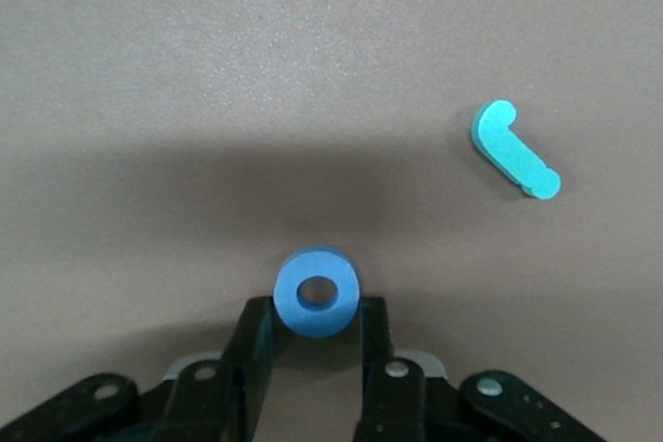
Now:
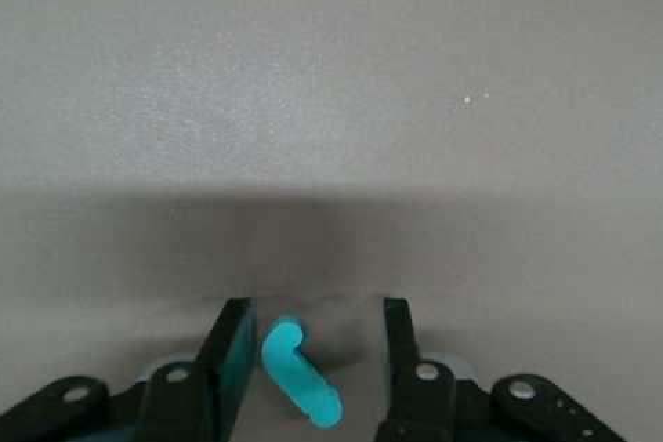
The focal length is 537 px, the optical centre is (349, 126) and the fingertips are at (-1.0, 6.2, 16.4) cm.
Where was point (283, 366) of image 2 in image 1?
[500, 143]
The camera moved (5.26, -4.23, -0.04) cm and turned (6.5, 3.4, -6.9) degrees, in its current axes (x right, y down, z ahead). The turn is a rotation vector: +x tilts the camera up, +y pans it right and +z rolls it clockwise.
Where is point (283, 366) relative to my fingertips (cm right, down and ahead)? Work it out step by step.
Match in image 1: (500, 143)
Lens distortion: small
Without the rotation = (500, 143) rotated by (-6.5, -3.4, 6.9) degrees = (461, 220)
Parallax in x = 461 − 283 = 178 px
Pixels from centre = 461 − 349 = 112 px
Depth = (focal length × move right − pixels from centre × move ahead) / parallax = (537 × 5.26 − 112 × (-0.04)) / 178 = (2824.62 − (-4.48)) / 178 = 2829.1 / 178 = 15.9 cm
Right of the camera = (x − centre x) × depth / focal length = (283 − 349) × 15.9 / 537 = -2.0 cm
Down from the camera = (y − centre y) × depth / focal length = (366 − 126) × 15.9 / 537 = 7.1 cm
Offset = (right, down, depth) − fingertips = (-2.0, 7.1, 15.9) − (-1.0, 6.2, 16.4) = (-1.0, 0.9, -0.5) cm
If I closed now, would that point be between the fingertips? yes
